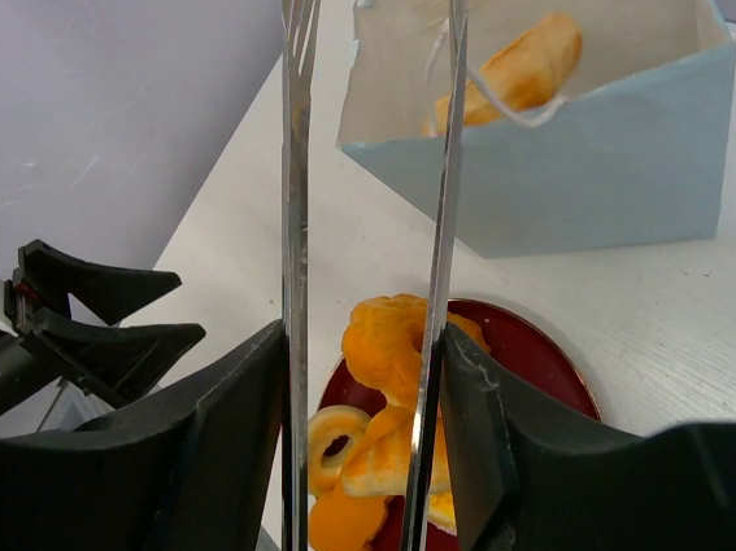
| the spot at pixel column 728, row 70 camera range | 22.2 cm |
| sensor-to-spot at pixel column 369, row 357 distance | 42.6 cm |
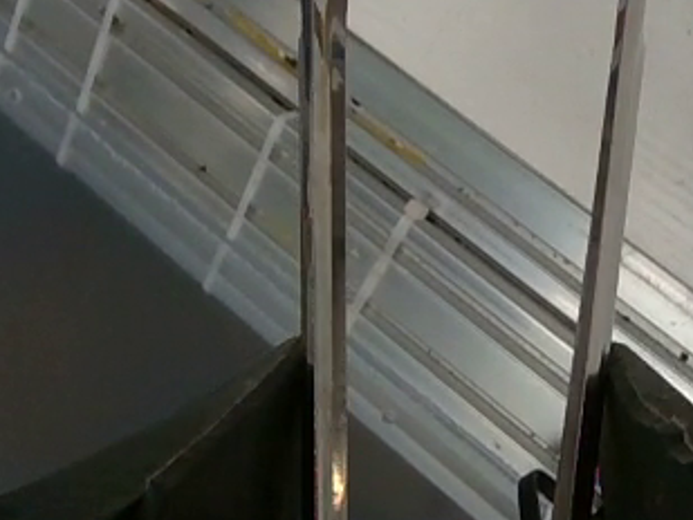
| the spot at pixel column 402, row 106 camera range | 34.9 cm |
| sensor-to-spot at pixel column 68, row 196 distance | 45.2 cm |
